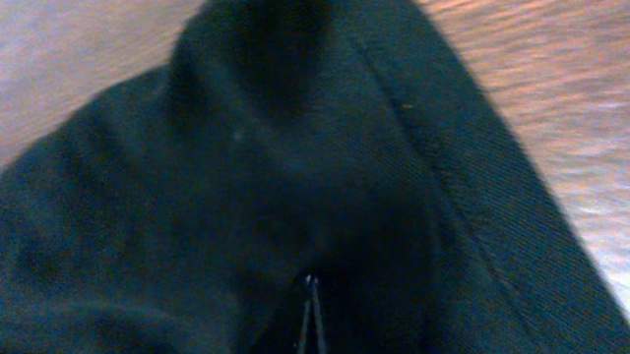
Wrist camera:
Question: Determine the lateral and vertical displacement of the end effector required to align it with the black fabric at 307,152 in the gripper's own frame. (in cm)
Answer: left by 0.1 cm / up by 3.8 cm

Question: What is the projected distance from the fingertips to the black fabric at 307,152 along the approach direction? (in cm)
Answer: 1.8 cm

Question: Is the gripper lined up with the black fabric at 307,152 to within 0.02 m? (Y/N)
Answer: N

